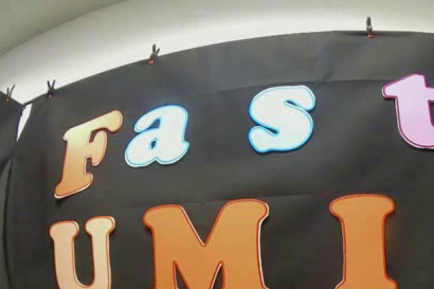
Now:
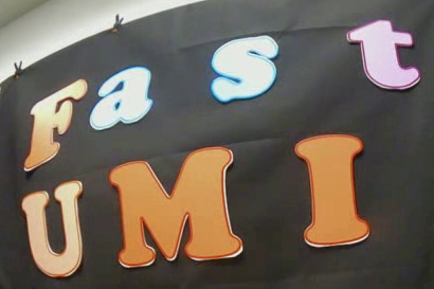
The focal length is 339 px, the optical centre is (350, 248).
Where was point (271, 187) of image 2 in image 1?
[304, 243]
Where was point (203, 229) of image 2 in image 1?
[236, 279]
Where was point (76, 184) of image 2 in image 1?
[109, 220]
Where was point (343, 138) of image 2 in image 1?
[376, 197]
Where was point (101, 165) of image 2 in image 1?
[134, 204]
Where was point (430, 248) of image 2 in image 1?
out of view
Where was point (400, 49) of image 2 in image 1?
[433, 106]
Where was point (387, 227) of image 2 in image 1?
[414, 286]
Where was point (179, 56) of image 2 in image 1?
[216, 99]
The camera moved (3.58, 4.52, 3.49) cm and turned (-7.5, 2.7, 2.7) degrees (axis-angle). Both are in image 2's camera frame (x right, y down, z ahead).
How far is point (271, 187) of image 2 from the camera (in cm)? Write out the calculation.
Same point in image 1: (304, 243)
Lens distortion: too large to triangulate
Estimated depth ≈ 78.7 cm
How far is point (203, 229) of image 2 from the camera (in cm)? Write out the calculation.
Same point in image 1: (236, 279)
Lens distortion: too large to triangulate
Estimated depth ≈ 76.8 cm
